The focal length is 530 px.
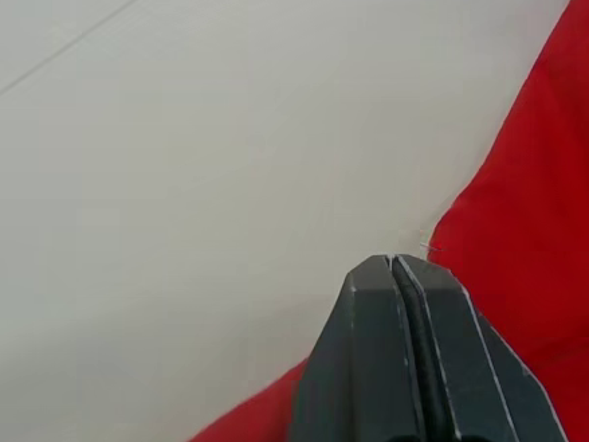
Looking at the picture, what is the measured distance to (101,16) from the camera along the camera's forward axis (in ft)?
1.02

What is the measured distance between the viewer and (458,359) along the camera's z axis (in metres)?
0.06

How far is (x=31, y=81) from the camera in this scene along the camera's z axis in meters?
0.27

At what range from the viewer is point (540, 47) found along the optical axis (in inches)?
9.53

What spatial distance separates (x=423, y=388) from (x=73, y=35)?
300 millimetres

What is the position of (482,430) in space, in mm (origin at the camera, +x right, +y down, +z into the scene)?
(20, 23, 55)

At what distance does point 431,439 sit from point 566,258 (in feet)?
0.29

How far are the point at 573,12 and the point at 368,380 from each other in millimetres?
245

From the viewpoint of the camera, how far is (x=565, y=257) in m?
0.13

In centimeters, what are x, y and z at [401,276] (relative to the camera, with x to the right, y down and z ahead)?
(1.6, 0.8, 7.9)

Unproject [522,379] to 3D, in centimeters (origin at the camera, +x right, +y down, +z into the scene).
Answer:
(2.8, 1.9, 6.2)

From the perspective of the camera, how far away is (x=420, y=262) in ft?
0.28

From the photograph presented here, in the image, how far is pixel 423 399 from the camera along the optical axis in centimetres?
6.0

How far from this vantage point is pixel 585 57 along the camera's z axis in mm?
193

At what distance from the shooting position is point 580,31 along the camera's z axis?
0.22m
